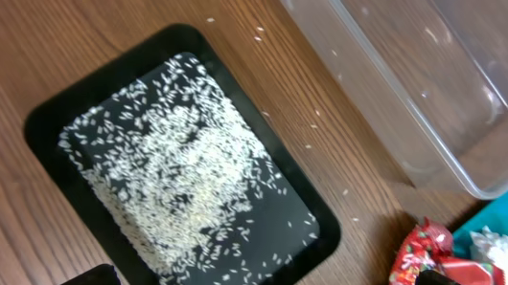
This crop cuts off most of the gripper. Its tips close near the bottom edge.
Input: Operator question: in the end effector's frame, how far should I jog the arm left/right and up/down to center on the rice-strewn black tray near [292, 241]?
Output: right: 2.7 centimetres; down: 13.9 centimetres
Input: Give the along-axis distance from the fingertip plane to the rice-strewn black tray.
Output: ~19.3 centimetres
